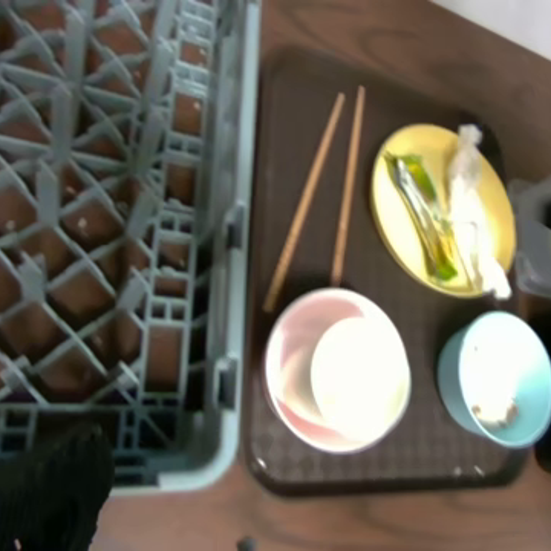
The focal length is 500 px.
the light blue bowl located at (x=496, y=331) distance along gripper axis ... 343 millimeters.
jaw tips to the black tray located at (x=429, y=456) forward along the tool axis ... 257 millimeters.
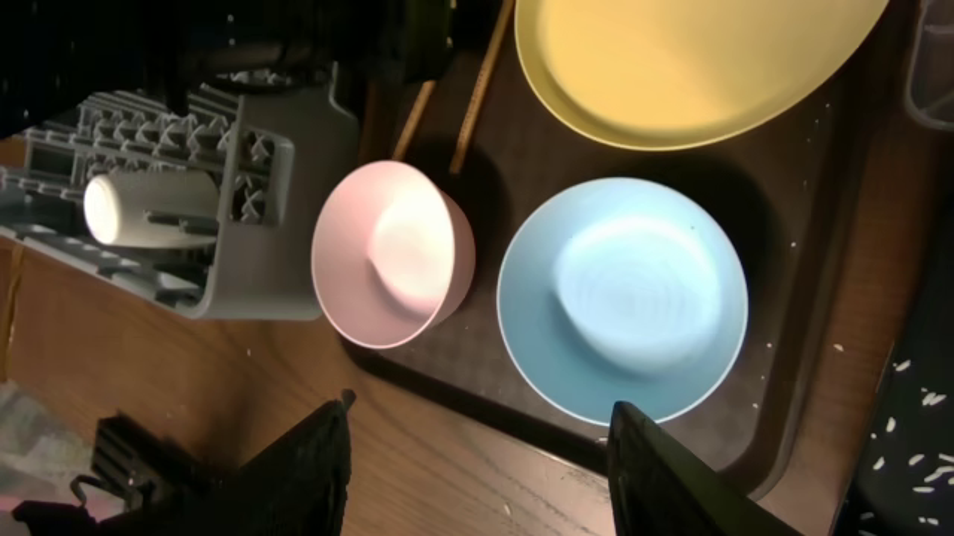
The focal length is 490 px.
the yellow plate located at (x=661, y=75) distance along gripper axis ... 217 millimeters.
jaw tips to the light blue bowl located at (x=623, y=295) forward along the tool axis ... 169 millimeters.
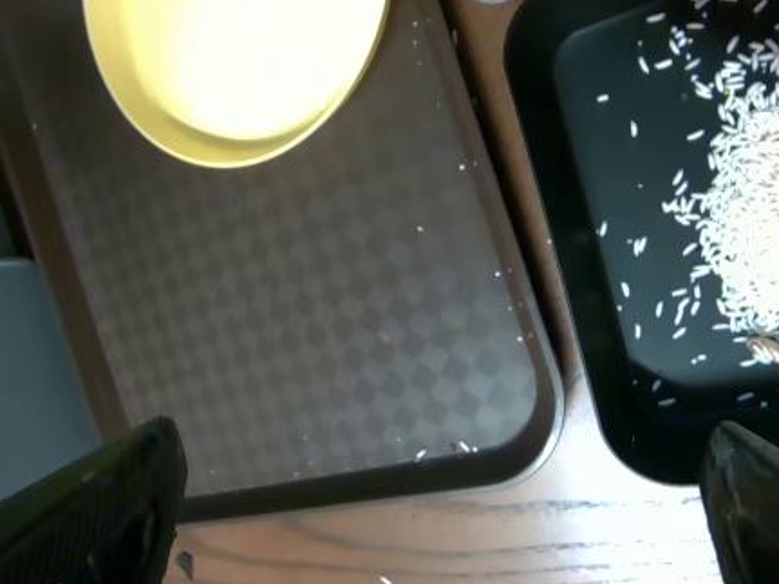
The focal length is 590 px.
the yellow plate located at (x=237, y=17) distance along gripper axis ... 250 millimeters.
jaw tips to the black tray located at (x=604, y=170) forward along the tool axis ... 164 millimeters.
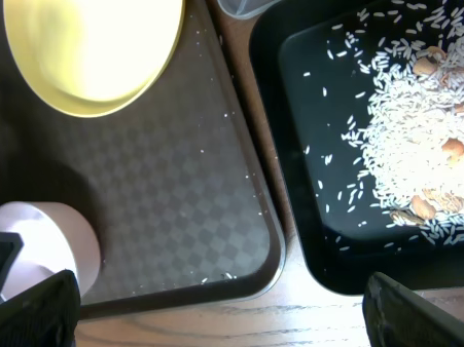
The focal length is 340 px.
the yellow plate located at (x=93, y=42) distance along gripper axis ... 246 millimeters.
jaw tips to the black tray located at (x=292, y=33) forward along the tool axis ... 181 millimeters.
